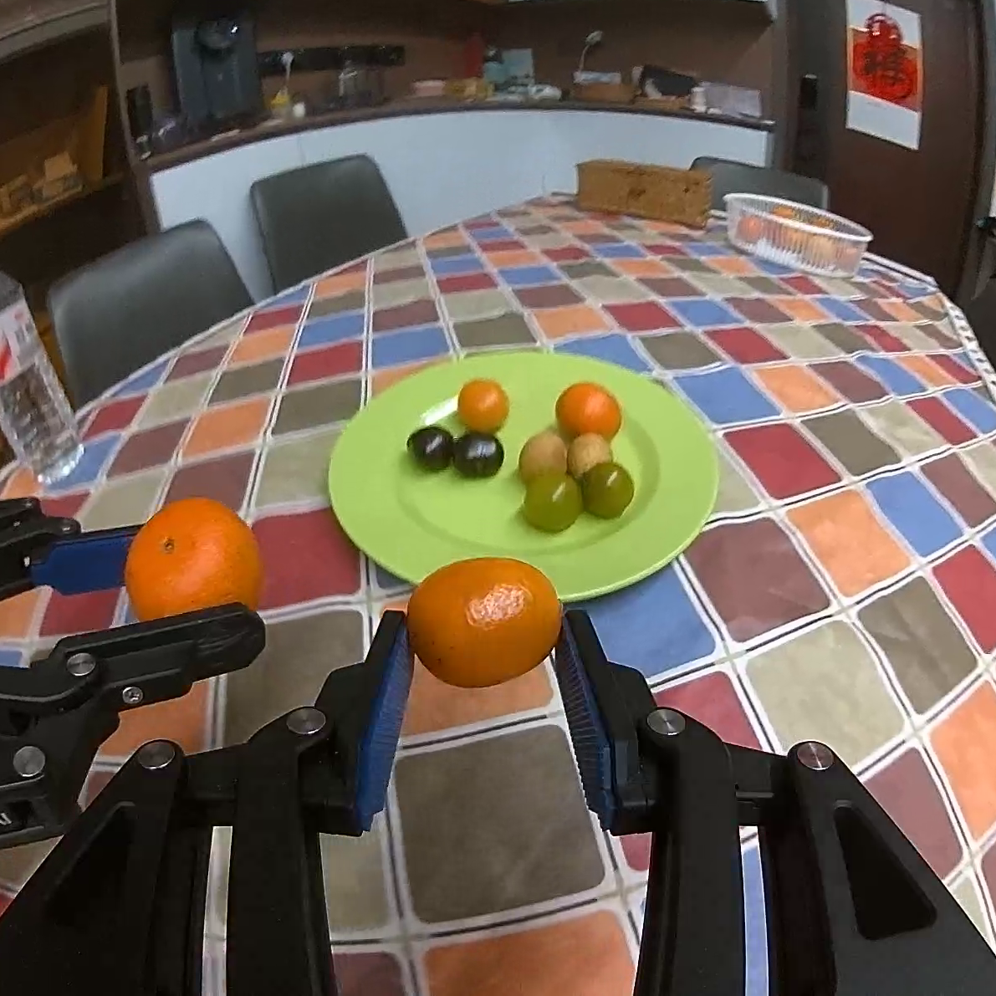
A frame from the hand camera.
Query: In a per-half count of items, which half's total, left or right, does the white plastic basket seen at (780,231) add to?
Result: Right
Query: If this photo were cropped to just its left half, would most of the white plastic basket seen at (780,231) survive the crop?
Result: No
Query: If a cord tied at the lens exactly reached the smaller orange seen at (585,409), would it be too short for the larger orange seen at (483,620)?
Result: No
